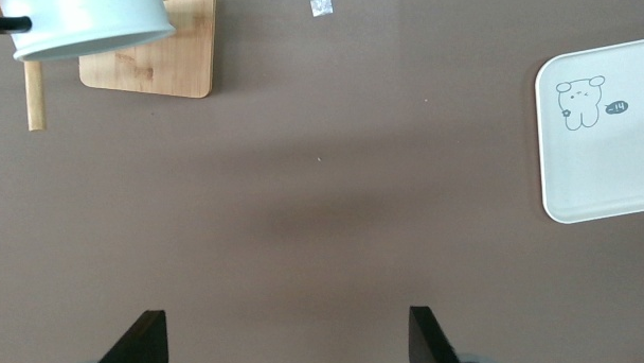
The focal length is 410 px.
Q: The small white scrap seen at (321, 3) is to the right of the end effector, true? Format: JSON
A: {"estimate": true}
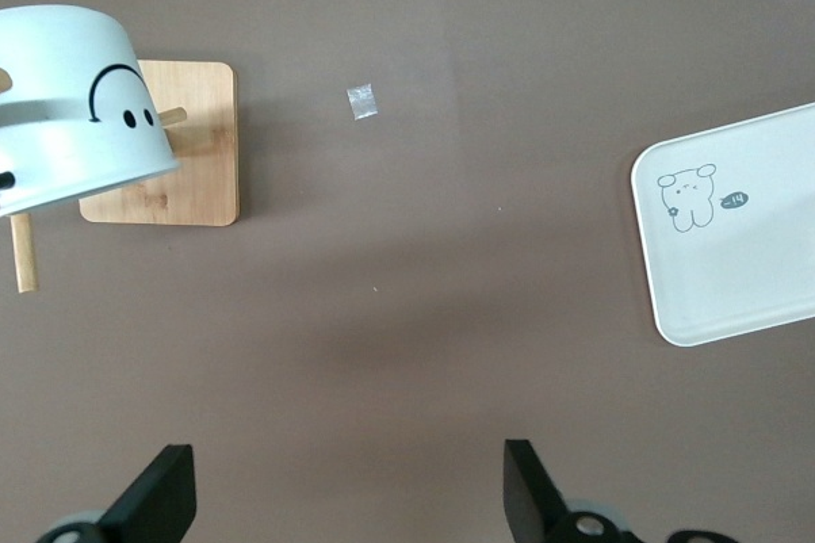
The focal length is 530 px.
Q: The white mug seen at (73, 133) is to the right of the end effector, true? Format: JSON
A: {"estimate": false}
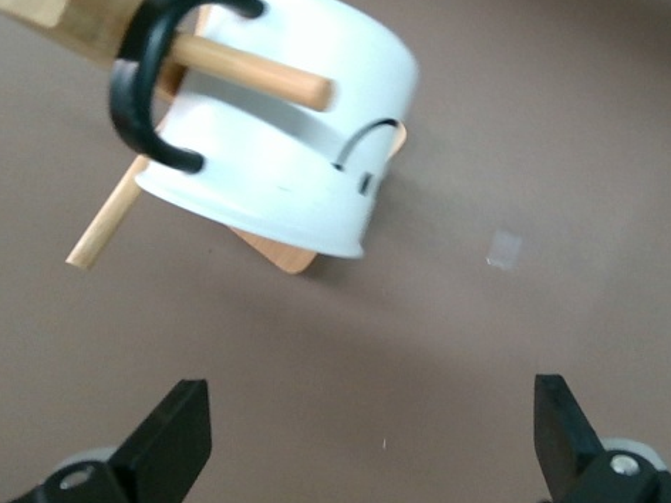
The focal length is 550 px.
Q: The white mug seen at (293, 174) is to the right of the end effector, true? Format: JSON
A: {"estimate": false}
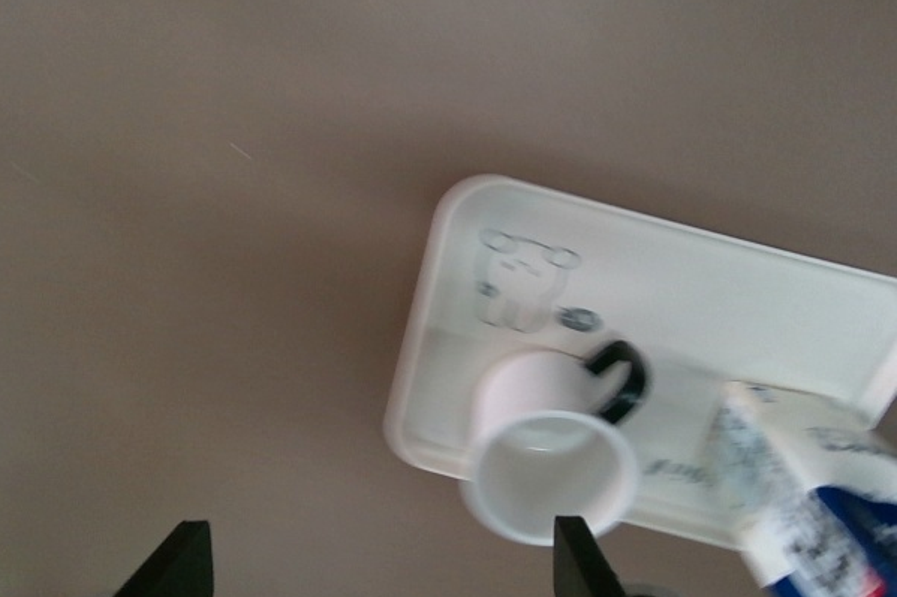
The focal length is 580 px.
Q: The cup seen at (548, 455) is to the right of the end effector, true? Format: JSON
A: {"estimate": true}
